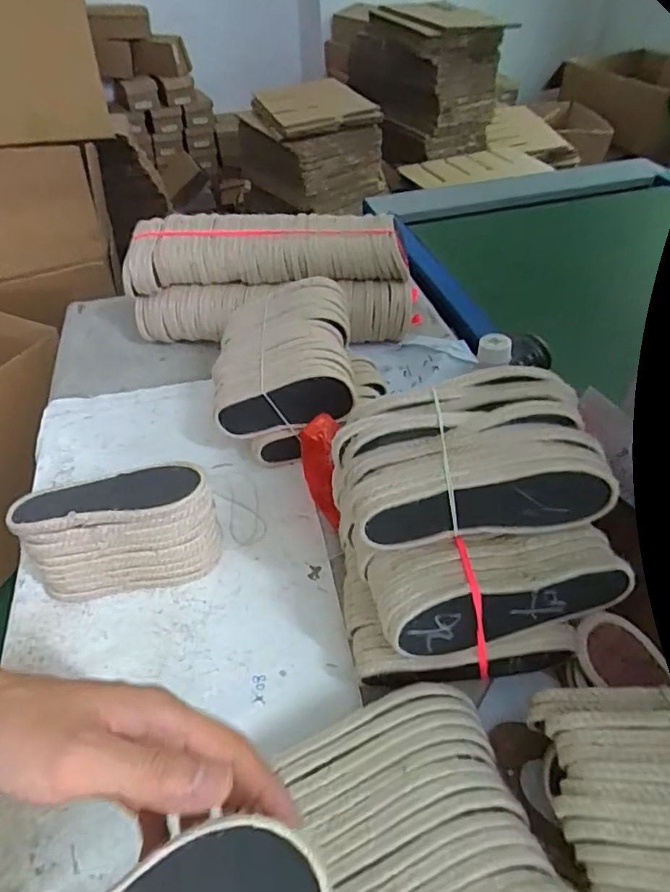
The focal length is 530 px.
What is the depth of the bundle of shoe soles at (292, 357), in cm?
64.6
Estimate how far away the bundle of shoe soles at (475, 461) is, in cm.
40.0
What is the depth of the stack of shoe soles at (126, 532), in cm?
51.2
